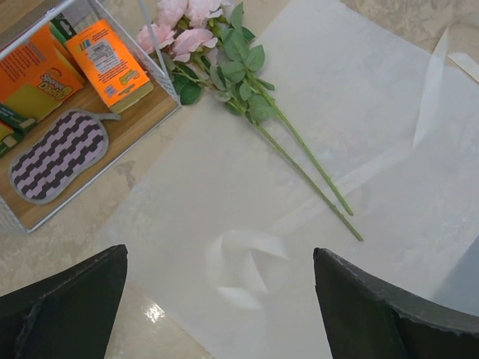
left or right: which way does the orange pack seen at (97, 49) go to reach the wrapping paper seen at (220, 227)? Answer: Right.
Is a gripper opening of 0.03 m too small to fit around the orange pack? Answer: Yes.
Please state whether the orange pack is down or up from the wrapping paper seen at (220, 227) in the image frame. Answer: Up.
